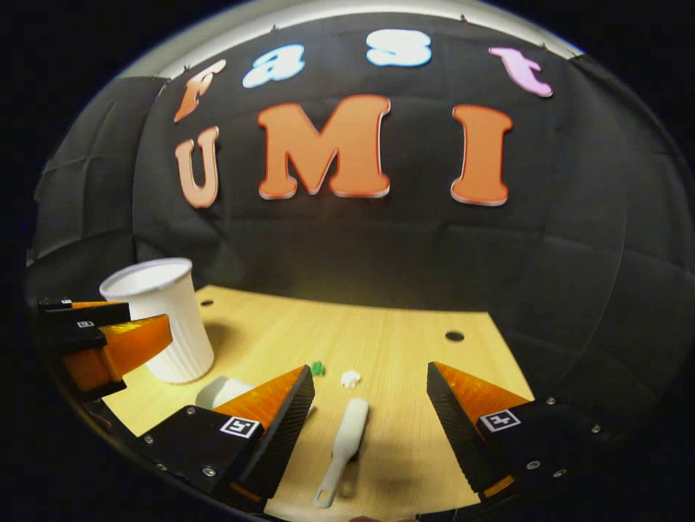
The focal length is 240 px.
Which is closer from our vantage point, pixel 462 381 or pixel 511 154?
pixel 462 381

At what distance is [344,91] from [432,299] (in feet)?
1.937

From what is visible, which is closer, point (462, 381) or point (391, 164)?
point (462, 381)

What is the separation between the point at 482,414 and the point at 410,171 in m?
0.455

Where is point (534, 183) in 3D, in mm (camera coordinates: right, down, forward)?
(395, -195, 348)

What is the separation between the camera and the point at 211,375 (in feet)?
1.141

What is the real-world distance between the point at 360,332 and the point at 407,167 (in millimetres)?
418

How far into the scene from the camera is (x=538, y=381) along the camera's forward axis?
1.434 ft

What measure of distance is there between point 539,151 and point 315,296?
2.297 feet

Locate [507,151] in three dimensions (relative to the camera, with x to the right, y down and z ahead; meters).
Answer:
(0.320, -0.257, 0.338)

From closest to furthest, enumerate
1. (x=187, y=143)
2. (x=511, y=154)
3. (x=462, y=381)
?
(x=462, y=381) → (x=511, y=154) → (x=187, y=143)

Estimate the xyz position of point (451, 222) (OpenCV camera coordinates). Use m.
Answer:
(0.219, -0.093, 0.450)

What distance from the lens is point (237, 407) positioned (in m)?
0.080

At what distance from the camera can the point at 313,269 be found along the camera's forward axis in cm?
58.9

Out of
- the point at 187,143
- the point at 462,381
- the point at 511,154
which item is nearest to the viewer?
the point at 462,381

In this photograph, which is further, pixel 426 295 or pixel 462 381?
pixel 426 295

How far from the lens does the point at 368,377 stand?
0.373 meters

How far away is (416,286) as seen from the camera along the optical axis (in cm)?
54.7

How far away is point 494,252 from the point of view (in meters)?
0.454

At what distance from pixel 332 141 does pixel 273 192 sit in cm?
19.2

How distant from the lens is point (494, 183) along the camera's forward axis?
379mm

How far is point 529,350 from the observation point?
494mm

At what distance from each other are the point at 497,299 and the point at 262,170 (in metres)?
0.692
